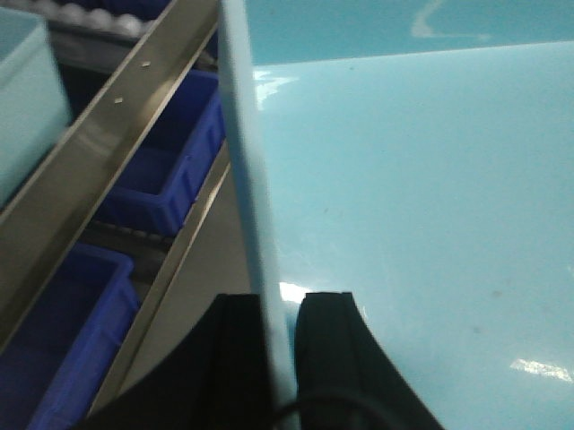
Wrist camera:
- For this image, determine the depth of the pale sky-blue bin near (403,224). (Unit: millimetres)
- About 180 mm.
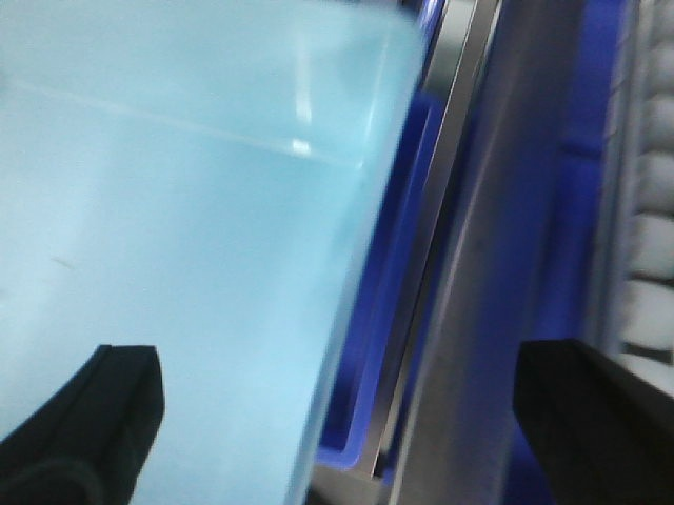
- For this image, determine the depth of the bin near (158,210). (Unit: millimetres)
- About 247 mm.
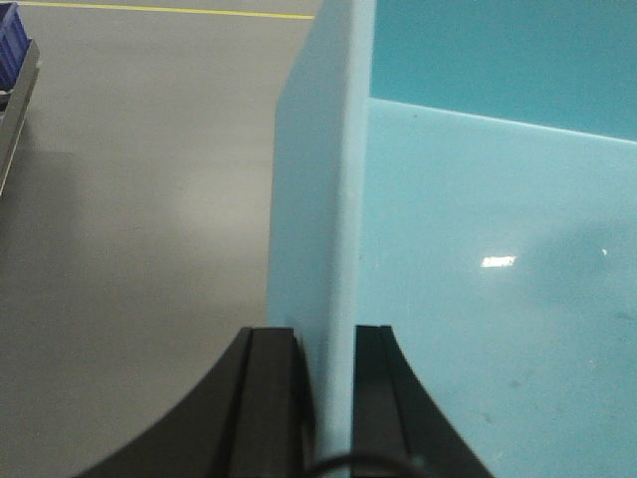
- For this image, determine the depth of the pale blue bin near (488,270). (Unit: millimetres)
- About 203 mm.
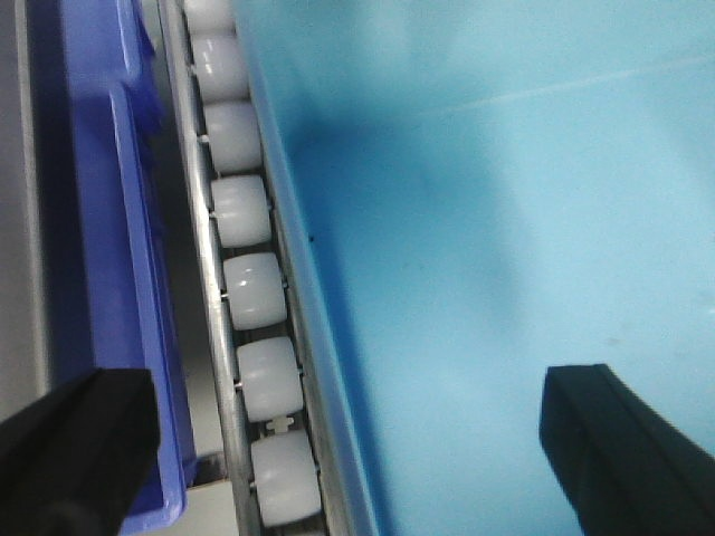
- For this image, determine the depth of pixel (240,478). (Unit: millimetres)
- About 209 mm.
